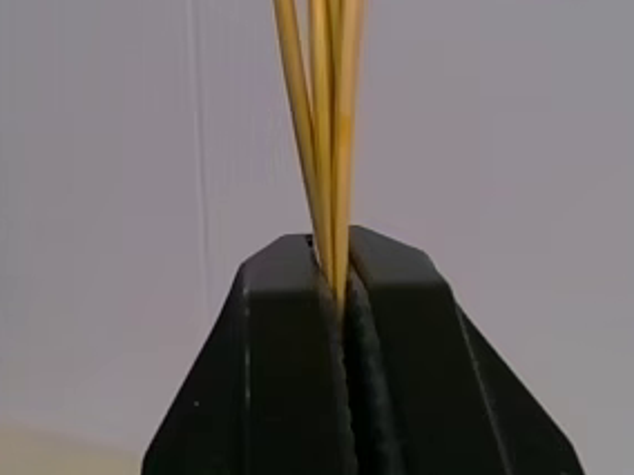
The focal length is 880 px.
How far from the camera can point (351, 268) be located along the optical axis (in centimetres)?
8.4

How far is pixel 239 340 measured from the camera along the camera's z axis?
0.073m

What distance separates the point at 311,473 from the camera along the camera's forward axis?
0.203 feet

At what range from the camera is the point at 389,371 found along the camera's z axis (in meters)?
0.069

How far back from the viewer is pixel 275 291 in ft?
0.254

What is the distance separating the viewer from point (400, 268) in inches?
3.18

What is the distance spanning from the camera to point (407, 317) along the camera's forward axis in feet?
0.243

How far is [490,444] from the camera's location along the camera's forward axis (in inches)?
2.55
